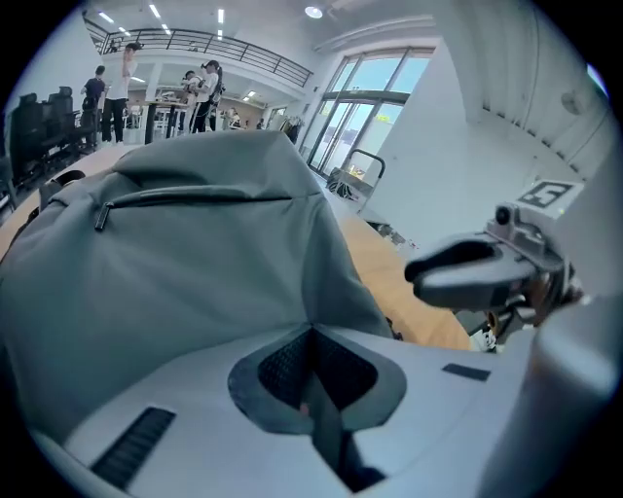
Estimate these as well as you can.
please estimate depth for the spot at 400,129
=> 2.03 meters
What is the depth value of the spot at 278,209?
=> 0.13 meters
How far into the scene is the spot at 322,156, counting from the camera?
=> 4.08 meters
Distance between the spot at 399,125 and the spot at 397,153 please
=> 0.60 meters
distance the spot at 400,129 and the spot at 322,156
=> 2.53 meters
What's the z-distance of the spot at 427,169 from the camera?
=> 1.82 meters
What's the camera depth reading for the spot at 399,125?
=> 2.02 meters
